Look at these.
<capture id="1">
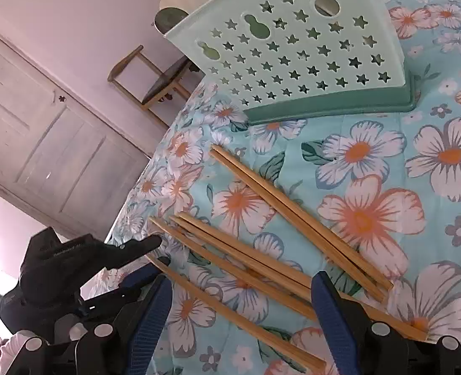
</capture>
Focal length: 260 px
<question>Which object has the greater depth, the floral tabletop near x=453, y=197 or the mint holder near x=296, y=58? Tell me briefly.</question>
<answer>The mint holder, it's more distant.</answer>
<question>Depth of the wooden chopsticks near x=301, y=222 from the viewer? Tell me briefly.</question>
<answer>The camera is 0.168 meters from the wooden chopsticks near x=301, y=222.</answer>
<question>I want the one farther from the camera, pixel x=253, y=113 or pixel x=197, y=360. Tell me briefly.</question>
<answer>Pixel x=253, y=113 lies farther out.</answer>
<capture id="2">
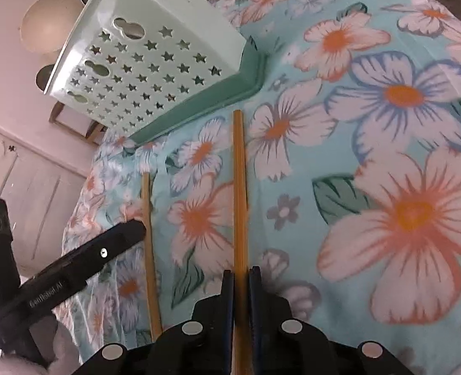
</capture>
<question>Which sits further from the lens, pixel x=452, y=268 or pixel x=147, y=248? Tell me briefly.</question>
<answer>The more distant is pixel x=147, y=248.</answer>
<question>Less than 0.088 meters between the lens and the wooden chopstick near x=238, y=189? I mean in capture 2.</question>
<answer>No.</answer>
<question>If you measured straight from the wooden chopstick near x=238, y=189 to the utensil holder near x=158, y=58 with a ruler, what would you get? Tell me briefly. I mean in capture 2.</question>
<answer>Looks like 0.121 meters.</answer>
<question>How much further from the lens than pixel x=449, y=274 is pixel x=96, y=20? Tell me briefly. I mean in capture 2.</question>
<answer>Around 0.078 meters deeper.</answer>
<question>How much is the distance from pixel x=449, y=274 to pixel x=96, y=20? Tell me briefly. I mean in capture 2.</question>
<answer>I'd say 0.237 meters.</answer>
